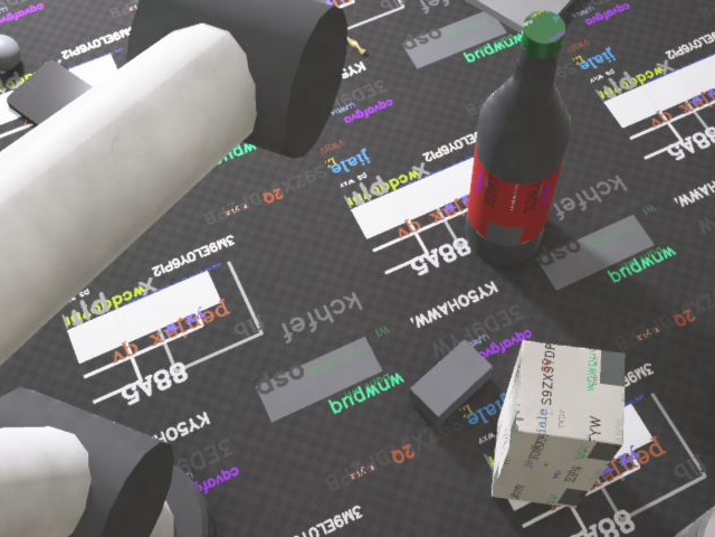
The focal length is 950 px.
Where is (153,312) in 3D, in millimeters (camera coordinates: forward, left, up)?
(916, 195, -42)

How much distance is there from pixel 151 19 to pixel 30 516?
0.292m

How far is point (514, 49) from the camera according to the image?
1040 mm

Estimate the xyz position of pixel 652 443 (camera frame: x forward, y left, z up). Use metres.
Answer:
(0.838, -0.263, -0.156)

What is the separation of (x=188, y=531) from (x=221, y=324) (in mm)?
203

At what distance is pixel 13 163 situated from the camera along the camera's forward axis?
44.8 cm

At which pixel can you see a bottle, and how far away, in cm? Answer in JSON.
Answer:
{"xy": [520, 150], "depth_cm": 75.1}

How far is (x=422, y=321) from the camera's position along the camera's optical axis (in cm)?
90.0

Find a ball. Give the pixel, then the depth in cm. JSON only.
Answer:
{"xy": [1, 53], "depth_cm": 102.2}

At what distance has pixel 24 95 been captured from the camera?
102.7 cm

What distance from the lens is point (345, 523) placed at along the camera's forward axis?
0.819 meters

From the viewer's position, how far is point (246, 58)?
1.831 feet

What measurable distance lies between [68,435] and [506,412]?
0.337 meters

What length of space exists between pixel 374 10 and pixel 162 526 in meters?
0.613

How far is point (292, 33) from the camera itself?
55.7 cm

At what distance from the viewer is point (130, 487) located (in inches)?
23.85
